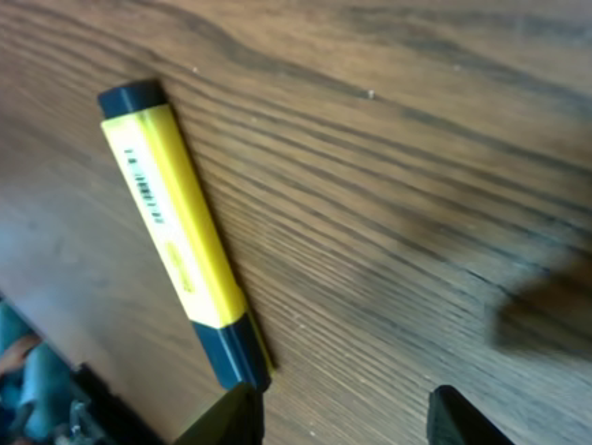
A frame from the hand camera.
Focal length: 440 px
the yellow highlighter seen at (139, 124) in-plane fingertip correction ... 6.2 centimetres left, 4.9 centimetres up
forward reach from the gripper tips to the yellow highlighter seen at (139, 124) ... 6.0 centimetres
